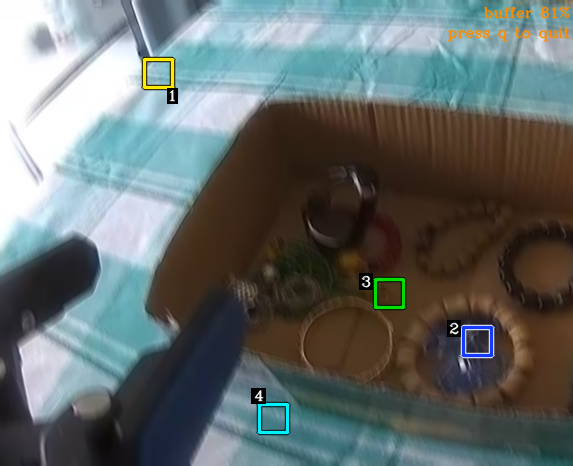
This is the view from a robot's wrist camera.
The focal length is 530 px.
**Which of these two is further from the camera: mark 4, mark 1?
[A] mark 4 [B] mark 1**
B

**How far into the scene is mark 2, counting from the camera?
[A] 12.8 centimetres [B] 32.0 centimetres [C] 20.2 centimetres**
B

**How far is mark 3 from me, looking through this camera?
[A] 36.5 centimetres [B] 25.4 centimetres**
A

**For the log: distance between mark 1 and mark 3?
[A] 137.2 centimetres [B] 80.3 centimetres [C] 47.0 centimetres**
C

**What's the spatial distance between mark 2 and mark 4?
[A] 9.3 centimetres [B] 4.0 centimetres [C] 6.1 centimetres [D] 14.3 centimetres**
D

